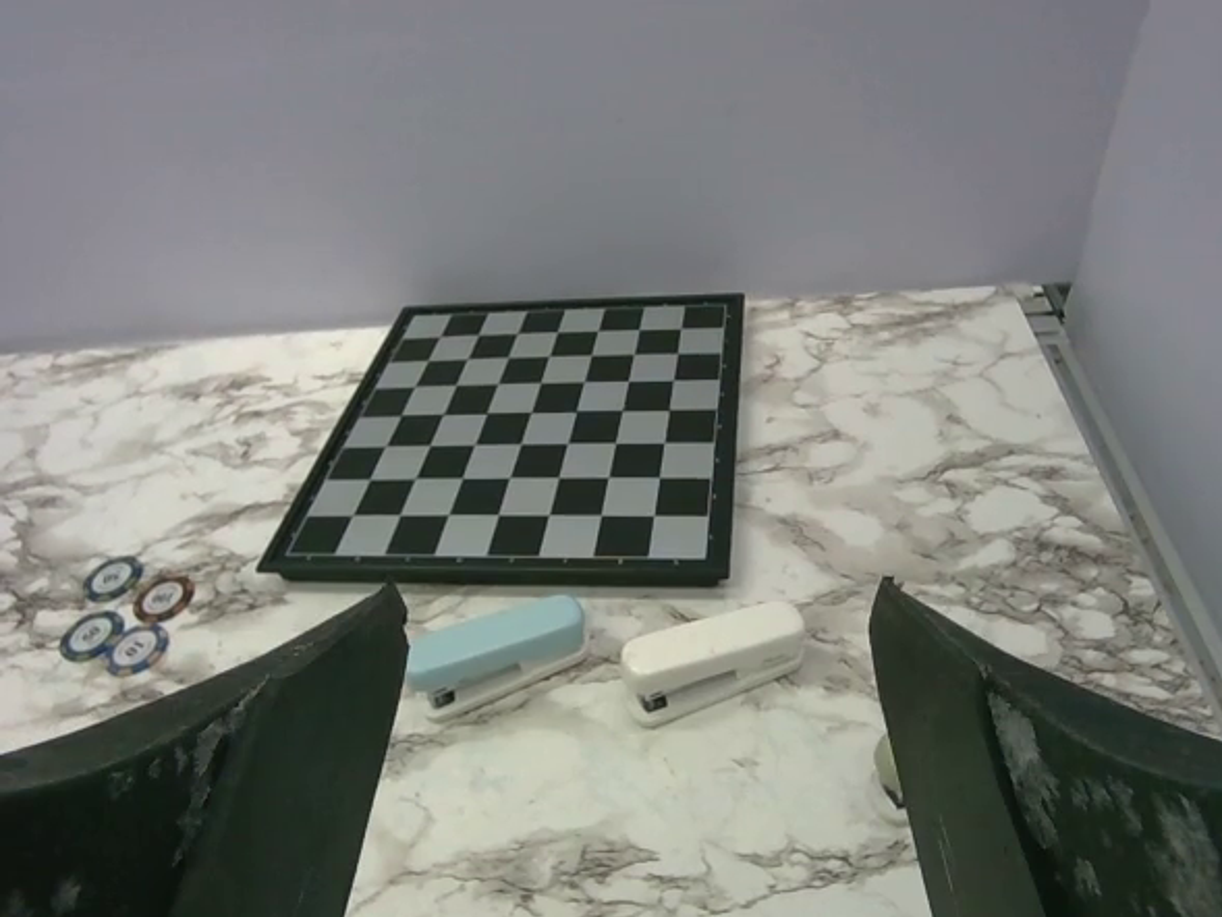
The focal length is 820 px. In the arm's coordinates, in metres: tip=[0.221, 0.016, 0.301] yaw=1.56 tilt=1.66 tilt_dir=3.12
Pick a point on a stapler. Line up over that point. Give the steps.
Stapler: pixel (693, 664)
Spot straight below the gripper: below the picture
Offset right in the picture ≈ -0.007 m
Offset up in the picture ≈ 0.154 m
Picture right, in the arm's axes = (cos(yaw), sin(yaw)) = (cos(1.56), sin(1.56)) = (0.011, 1.000)
Picture up, in the arm's axes = (-sin(yaw), cos(yaw)) = (-1.000, 0.011)
Move = offset right × picture right + offset up × picture up = -0.007 × (0.011, 1.000) + 0.154 × (-1.000, 0.011) = (-0.154, -0.005) m
Goal = tip + move = (0.221, 0.016) + (-0.154, -0.005) = (0.067, 0.011) m
Length of the move = √((-0.154)² + (-0.005)²) = 0.154 m
Lined up before moving (within 0.02 m)? 0.154 ≥ 0.02, so no
